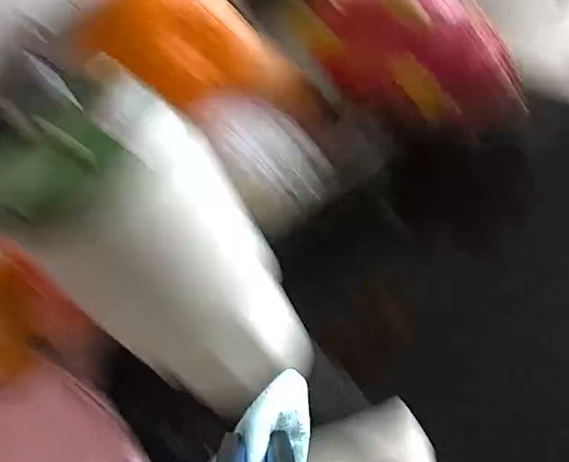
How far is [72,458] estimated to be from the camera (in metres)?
0.30

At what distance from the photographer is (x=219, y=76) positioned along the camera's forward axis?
0.29 meters

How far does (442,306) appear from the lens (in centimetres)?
27.1

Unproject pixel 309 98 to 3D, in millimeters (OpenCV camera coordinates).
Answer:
(16, -83, 343)

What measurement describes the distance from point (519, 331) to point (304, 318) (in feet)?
0.40

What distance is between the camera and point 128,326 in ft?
0.78

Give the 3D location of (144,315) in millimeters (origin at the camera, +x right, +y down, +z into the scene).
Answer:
(-60, 36, 232)

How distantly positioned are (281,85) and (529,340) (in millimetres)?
196

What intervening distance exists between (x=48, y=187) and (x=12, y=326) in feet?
0.70

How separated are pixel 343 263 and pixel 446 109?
0.12 metres

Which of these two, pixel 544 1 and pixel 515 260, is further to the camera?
pixel 544 1

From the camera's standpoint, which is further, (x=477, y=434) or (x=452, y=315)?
(x=452, y=315)

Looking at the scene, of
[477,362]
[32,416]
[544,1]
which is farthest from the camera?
[544,1]

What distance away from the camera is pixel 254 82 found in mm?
304

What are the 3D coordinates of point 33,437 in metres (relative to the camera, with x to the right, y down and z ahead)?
(-0.176, 0.139, 0.341)

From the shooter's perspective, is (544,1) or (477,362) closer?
(477,362)

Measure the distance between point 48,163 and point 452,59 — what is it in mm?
240

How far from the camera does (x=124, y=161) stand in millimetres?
195

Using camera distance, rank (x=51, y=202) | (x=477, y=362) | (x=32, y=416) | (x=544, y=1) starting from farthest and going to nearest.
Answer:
(x=544, y=1) → (x=32, y=416) → (x=477, y=362) → (x=51, y=202)

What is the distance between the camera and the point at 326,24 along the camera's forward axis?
34.4 cm

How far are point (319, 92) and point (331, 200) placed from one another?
81mm

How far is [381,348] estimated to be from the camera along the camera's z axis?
270 millimetres

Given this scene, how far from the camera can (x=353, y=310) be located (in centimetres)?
29.8
